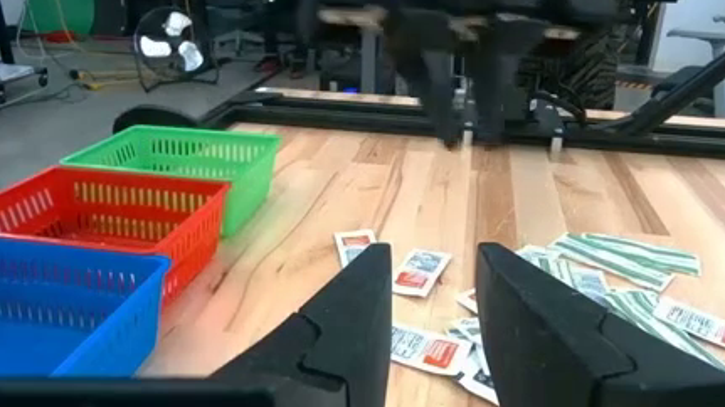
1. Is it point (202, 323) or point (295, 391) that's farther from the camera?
point (202, 323)
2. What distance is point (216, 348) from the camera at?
33.2 cm
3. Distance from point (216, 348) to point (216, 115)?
44.0 cm
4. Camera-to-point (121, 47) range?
480.1 cm
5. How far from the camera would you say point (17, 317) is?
34.7 cm
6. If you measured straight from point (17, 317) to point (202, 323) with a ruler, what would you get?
11.2 cm
